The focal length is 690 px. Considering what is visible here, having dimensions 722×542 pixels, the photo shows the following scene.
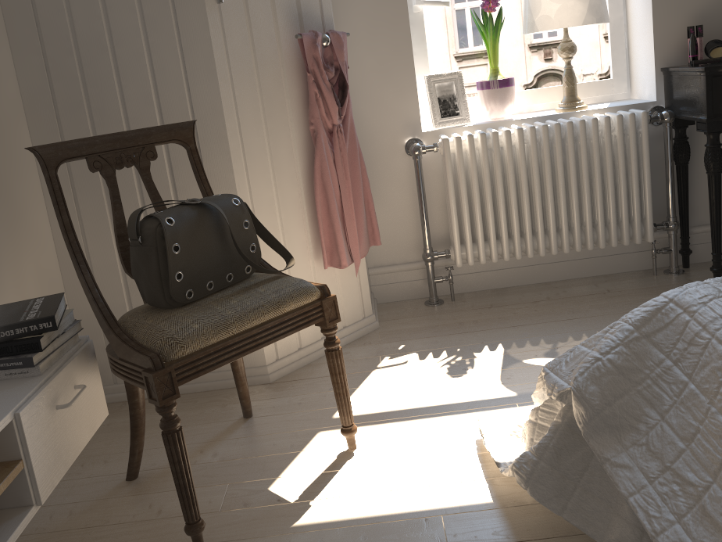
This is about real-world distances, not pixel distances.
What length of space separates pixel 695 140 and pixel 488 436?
1.74 m

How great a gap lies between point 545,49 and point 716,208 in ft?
3.17

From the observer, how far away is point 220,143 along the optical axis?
2.12 m

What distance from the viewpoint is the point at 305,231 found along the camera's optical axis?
7.84 ft

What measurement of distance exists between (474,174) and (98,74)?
1386 millimetres

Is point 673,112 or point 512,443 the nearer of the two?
point 512,443

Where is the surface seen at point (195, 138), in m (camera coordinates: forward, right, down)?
(2.12, -0.52, -0.41)

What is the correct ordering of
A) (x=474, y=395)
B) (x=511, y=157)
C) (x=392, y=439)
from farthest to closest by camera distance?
(x=511, y=157)
(x=474, y=395)
(x=392, y=439)

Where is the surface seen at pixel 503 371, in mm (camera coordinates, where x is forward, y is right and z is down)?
(2178, 443, 311)

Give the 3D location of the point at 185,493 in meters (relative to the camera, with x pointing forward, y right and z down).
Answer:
(1.51, -0.37, 0.47)

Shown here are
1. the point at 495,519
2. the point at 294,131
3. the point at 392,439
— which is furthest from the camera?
the point at 294,131

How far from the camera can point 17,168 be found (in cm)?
202

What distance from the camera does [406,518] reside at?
1.56 meters

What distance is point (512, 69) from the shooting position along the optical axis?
293 centimetres

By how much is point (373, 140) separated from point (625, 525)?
185cm

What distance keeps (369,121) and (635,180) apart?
106 centimetres

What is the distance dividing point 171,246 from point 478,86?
168 cm

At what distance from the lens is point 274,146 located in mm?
2248

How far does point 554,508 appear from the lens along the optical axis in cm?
133

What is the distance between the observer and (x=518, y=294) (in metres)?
2.82

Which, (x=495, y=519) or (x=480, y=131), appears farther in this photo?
(x=480, y=131)

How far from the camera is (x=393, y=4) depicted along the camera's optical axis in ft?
8.57
